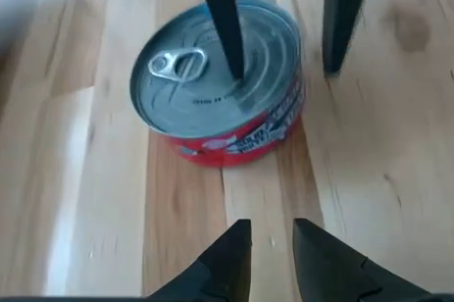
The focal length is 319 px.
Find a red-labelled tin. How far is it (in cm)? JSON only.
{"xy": [217, 93], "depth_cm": 13.7}
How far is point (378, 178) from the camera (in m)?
0.140
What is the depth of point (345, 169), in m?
0.146
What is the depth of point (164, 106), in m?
0.143
